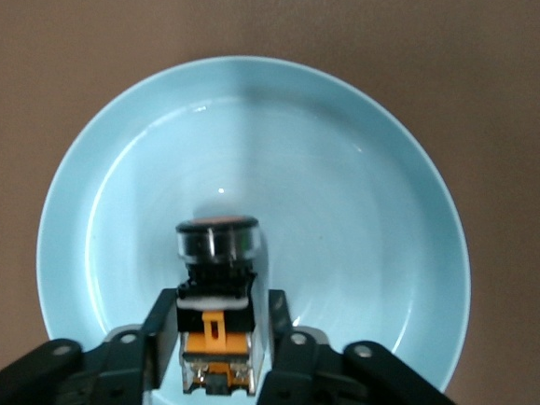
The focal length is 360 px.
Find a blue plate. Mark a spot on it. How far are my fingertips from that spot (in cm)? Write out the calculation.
Where the fingertips would meet: pixel (221, 321), depth ~ 16.4 cm
Blue plate: pixel (270, 139), depth ~ 16.0 cm
Ahead = object depth - fingertip depth = 16.0 - 16.4 = -0.4 cm
Right of the fingertips ~ 2.2 cm
Down from the fingertips ~ -8.2 cm
Total distance = sqrt(ahead**2 + right**2 + down**2) = sqrt((-0.4)**2 + 2.2**2 + (-8.2)**2) = 8.5 cm
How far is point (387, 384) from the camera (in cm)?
9.4
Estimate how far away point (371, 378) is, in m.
0.097
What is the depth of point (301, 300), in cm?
16.2
